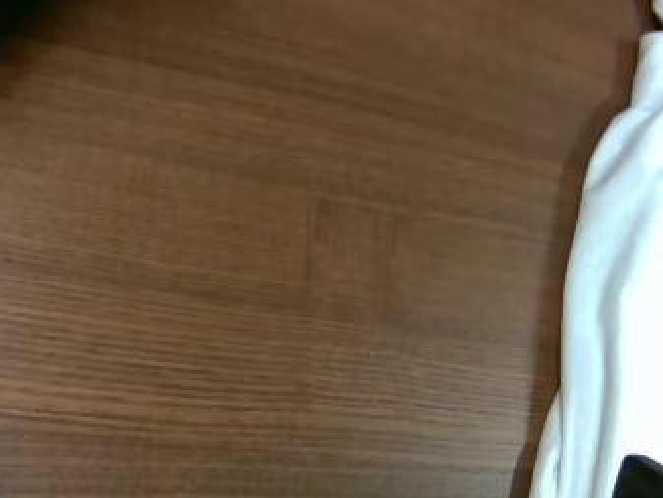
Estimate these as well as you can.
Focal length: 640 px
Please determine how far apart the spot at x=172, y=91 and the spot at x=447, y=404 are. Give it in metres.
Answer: 0.168
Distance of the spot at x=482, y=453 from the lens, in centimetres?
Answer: 26.1
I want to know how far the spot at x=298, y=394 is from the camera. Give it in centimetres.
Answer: 23.5
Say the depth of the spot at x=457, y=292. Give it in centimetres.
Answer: 28.2
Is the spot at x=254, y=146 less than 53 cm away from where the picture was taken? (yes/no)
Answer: yes
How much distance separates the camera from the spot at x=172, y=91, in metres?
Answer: 0.253
